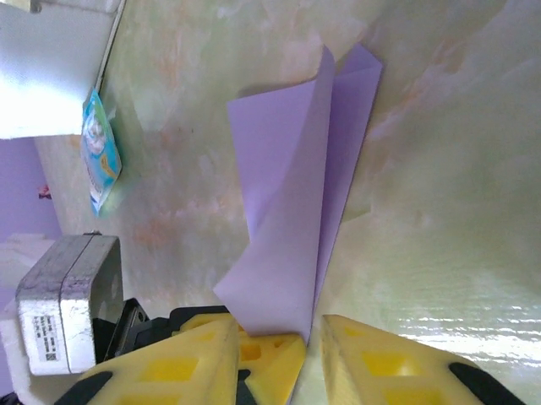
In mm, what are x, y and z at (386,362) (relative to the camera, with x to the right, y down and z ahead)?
(25, 35, 71)

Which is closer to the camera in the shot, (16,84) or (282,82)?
(282,82)

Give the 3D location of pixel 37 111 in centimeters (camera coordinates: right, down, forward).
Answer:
(-22.7, -8.8, 31.4)

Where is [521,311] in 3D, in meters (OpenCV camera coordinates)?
(0.076, 0.033, 0.099)

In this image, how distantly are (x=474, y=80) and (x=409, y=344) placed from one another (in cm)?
7.7

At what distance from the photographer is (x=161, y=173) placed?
260 mm

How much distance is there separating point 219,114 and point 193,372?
0.497 ft

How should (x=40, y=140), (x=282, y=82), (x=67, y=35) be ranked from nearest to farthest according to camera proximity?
(x=282, y=82), (x=67, y=35), (x=40, y=140)

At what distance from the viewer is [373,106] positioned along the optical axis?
0.393 feet

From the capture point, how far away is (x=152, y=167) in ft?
0.890

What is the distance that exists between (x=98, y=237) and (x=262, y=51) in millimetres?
112

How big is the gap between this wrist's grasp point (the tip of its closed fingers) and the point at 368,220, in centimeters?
6.1

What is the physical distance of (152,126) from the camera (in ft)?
0.838

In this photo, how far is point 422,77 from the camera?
0.106m

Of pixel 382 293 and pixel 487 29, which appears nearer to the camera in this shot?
pixel 487 29

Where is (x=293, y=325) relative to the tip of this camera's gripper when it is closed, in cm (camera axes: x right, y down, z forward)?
(0.9, 2.5, 7.2)

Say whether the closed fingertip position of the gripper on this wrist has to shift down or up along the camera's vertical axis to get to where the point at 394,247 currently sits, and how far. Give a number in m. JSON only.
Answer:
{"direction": "up", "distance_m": 0.019}

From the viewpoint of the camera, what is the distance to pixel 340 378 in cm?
6.9

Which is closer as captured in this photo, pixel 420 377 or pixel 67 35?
pixel 420 377

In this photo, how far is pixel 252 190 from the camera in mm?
181

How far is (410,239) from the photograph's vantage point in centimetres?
12.0

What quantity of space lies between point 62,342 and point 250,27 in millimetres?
153

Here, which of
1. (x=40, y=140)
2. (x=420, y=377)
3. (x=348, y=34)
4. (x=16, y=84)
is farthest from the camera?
(x=40, y=140)

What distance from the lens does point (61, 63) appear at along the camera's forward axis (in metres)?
0.272

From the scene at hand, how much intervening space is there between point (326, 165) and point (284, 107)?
0.116ft

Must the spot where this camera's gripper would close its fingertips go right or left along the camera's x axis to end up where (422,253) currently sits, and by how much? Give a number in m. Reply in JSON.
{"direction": "right", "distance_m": 0.052}

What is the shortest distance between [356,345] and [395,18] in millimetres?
102
